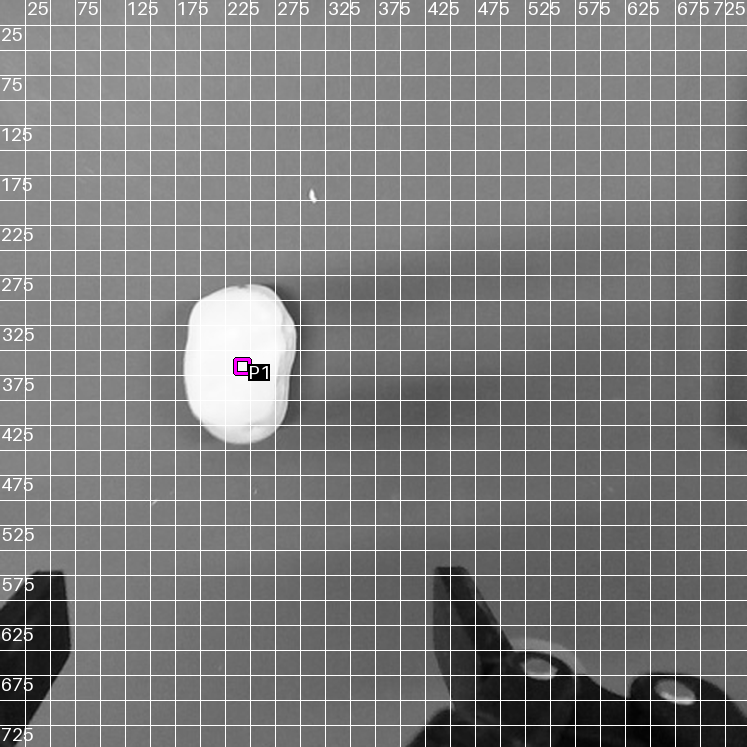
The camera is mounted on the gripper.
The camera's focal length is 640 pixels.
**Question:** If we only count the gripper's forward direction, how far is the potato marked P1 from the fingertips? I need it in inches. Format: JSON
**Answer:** {"estimate_in": 7.2}

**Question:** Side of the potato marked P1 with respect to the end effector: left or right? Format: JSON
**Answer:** {"estimate": "left"}

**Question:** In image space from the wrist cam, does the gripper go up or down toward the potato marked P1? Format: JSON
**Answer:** {"estimate": "up"}

